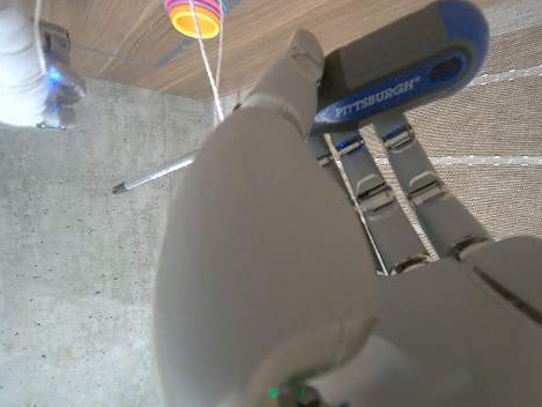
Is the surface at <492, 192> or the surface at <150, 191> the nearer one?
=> Of the surface at <492, 192> and the surface at <150, 191>, nearest the camera position is the surface at <492, 192>.
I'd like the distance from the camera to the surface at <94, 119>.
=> The camera's distance to the surface at <94, 119> comes out to 31.2 inches.
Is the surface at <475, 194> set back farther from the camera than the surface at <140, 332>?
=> No.
